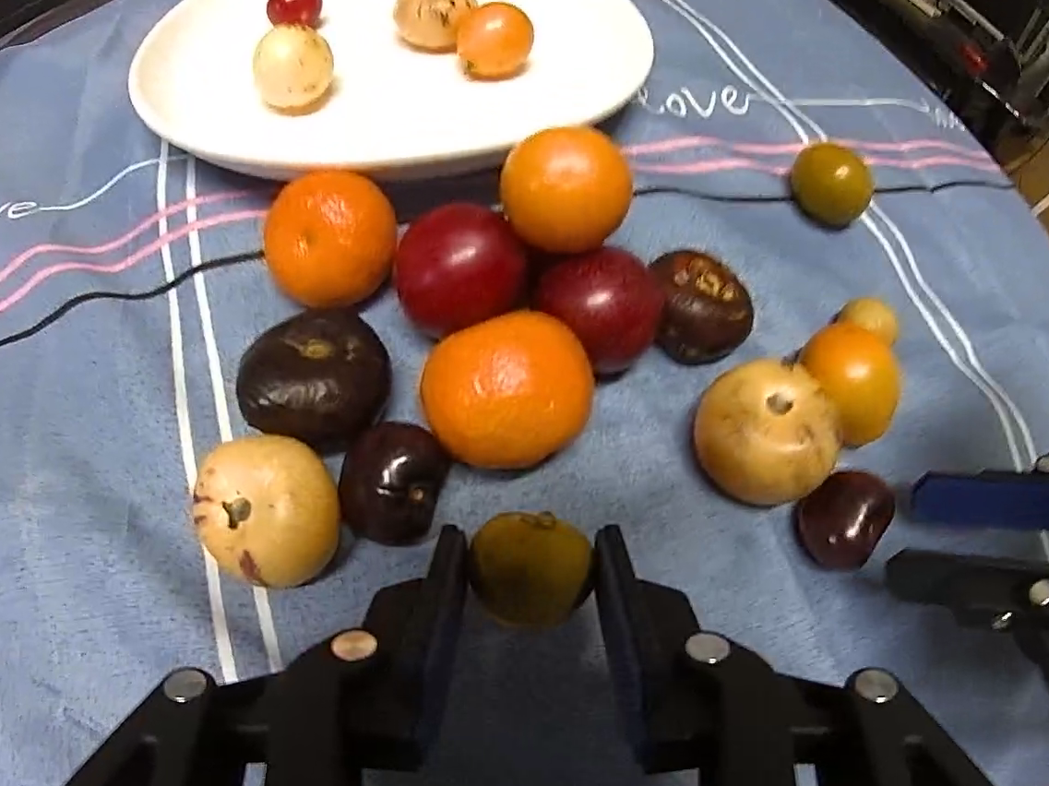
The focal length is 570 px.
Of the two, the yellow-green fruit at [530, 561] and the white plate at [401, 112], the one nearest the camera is the yellow-green fruit.
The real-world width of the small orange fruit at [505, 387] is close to 44 millimetres.
